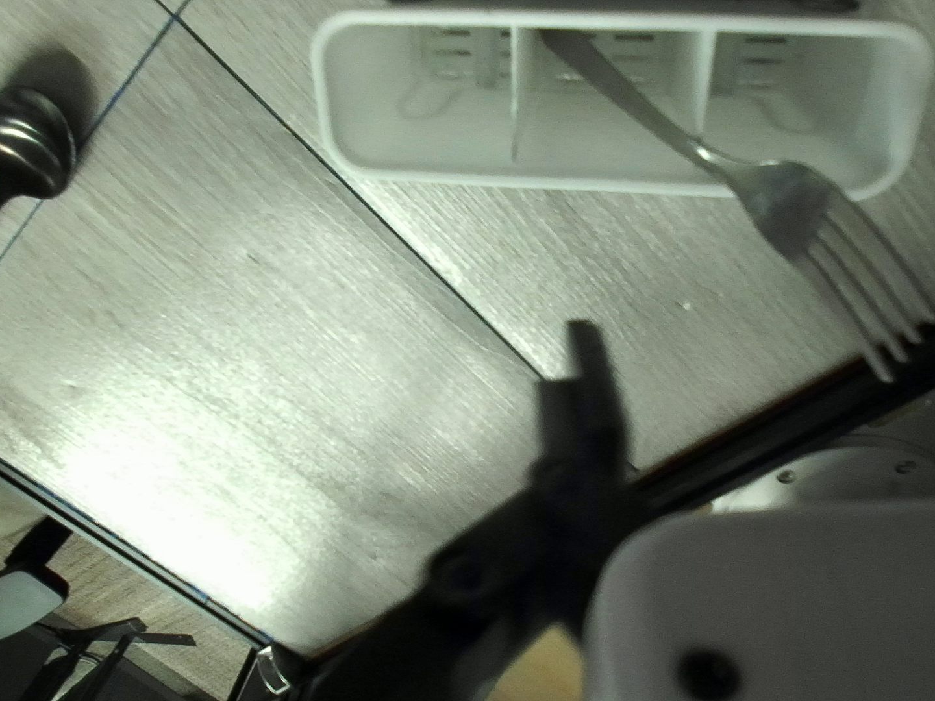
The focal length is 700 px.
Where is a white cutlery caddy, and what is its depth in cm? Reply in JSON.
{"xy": [452, 103], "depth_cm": 20.5}
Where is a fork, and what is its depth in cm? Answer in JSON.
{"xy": [815, 227], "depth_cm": 16.5}
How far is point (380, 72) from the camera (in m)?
0.195
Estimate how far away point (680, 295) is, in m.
0.323
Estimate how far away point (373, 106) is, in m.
0.197
